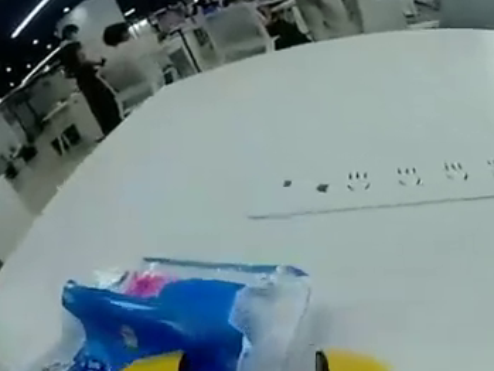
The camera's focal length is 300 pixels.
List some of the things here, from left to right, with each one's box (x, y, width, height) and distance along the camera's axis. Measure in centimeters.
office chair: [100, 58, 63, 58], 227.4 cm
office chair: [204, 4, 69, 58], 188.8 cm

